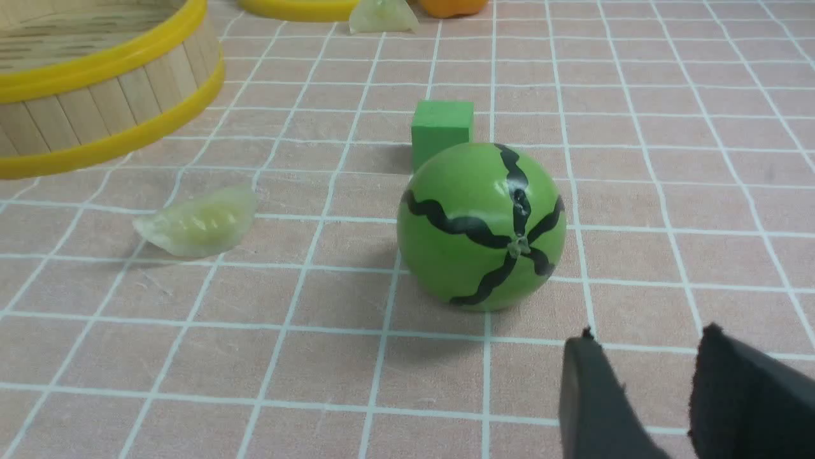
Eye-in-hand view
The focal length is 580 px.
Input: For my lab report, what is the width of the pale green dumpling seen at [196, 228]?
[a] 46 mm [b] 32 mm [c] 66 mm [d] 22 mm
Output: [b]
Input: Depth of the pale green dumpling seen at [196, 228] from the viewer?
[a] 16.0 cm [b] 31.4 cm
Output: [b]
